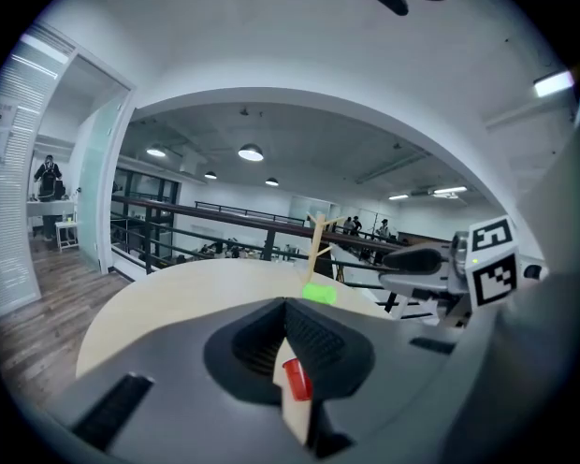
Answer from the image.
Looking at the surface at (x=341, y=187) and the surface at (x=373, y=153), what sits nearer the lens is the surface at (x=373, y=153).
The surface at (x=256, y=171) is at a depth of 5.82 m.
For the surface at (x=338, y=178) versus the surface at (x=192, y=125), the deeper object is the surface at (x=338, y=178).
Looking at the surface at (x=378, y=175) and the surface at (x=272, y=169), what sits nearer the lens is the surface at (x=378, y=175).
